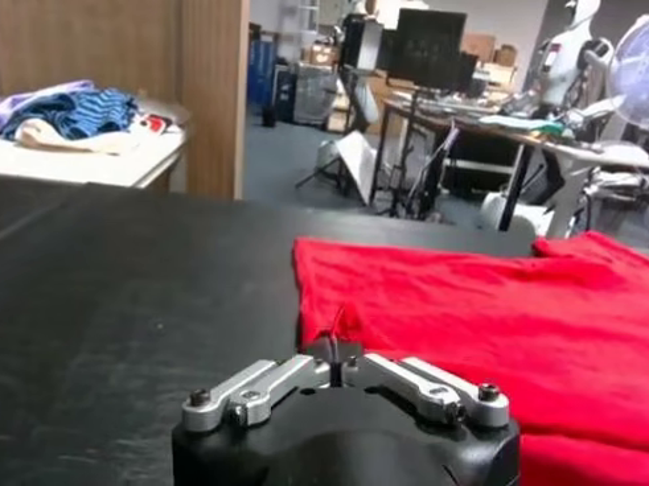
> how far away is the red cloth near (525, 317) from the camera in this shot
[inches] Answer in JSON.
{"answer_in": 14.9}
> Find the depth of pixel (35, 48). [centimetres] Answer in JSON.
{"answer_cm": 112.7}
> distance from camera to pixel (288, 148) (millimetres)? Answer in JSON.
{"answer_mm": 4592}
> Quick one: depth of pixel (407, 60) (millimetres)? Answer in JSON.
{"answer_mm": 2095}
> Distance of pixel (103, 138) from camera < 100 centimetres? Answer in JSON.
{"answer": true}
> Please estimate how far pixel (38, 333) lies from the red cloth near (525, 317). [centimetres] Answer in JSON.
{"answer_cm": 37.8}
